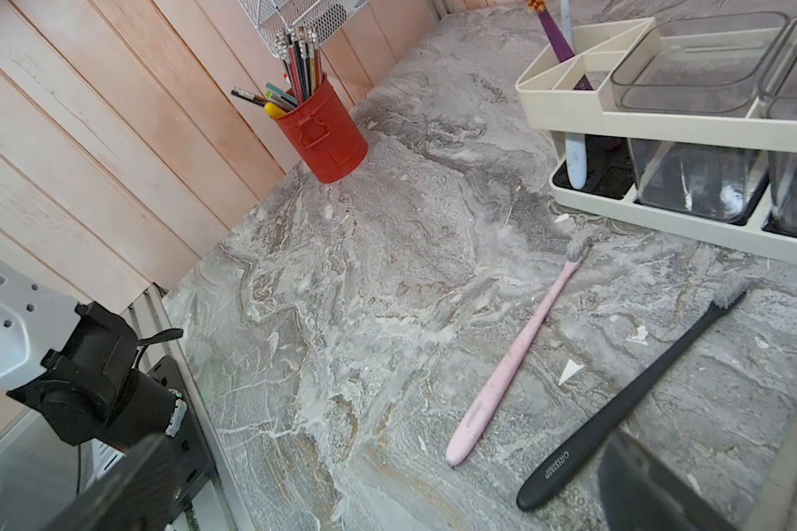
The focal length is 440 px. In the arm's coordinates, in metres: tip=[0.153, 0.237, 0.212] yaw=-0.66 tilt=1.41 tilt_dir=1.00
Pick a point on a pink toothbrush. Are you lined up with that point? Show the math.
Pink toothbrush: pixel (487, 400)
Spot straight below the gripper: below the image
Offset right in the image: about -0.033 m
Offset up in the image: about 0.124 m
Image right, in the arm's axes = (cos(yaw), sin(yaw)) = (cos(-0.66), sin(-0.66)) = (0.790, -0.613)
Image up, in the arm's axes = (-sin(yaw), cos(yaw)) = (0.613, 0.790)
Move = offset right * image right + offset up * image up = -0.033 * (0.790, -0.613) + 0.124 * (0.613, 0.790) = (0.050, 0.118) m
Target = tip + move = (0.153, 0.237) + (0.050, 0.118) = (0.203, 0.355) m
Distance to move = sqrt(0.050^2 + 0.118^2) = 0.128 m
Lined up (within 0.02 m)? 0.128 >= 0.02, so no
